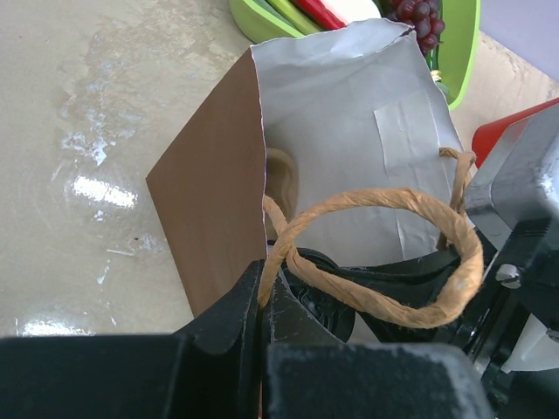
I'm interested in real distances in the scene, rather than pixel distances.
- Can you measure point <24, 292> to point <307, 325>? Use a full sentence.
- In the real scene, point <24, 292> and point <307, 325> are separated by 35.0 cm, point to point.
- how far away is point <465, 380> from the camera in this shot
Use a full sentence.
- Along the camera's viewing axis, point <465, 380> is 3.1 cm out.
- Which is further into the scene, point <134, 87> or point <366, 387>? Use a full sentence.
- As for point <134, 87> and point <366, 387>, the farther away is point <134, 87>.
- closer to camera: point <307, 325> or point <151, 151>? Use a full sentence.
- Of point <307, 325> and point <151, 151>, the camera is closer to point <307, 325>.
